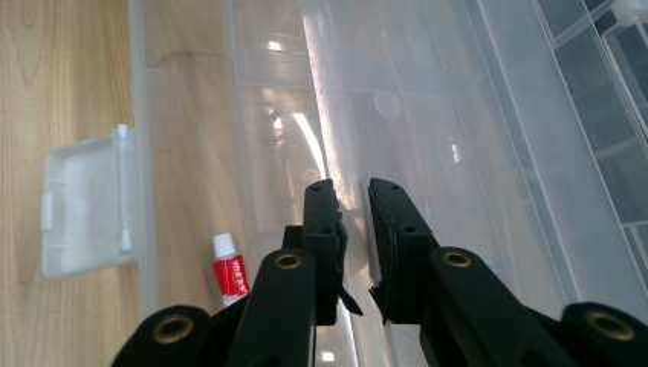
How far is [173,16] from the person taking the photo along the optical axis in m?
0.301

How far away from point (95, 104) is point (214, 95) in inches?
3.52

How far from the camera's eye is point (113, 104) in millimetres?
257

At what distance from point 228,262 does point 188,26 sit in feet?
0.718

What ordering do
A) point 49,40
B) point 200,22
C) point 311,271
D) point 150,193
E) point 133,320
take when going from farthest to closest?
point 200,22, point 49,40, point 133,320, point 150,193, point 311,271

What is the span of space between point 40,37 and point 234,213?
199mm

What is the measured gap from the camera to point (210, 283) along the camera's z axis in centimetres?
24.3

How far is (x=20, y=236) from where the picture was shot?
210mm

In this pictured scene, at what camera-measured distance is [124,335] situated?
215 mm

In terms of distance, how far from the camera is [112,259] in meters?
0.157

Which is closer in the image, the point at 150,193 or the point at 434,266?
the point at 434,266

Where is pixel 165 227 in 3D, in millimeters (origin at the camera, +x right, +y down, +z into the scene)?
(-116, 32, 244)

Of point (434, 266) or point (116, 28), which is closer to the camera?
point (434, 266)

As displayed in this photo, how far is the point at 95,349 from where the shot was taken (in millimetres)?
206

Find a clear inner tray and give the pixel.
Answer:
[427,115]

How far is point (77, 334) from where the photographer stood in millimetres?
205

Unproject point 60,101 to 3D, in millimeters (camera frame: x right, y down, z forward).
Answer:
(-194, -61, 243)

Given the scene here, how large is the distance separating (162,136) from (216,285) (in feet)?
0.404
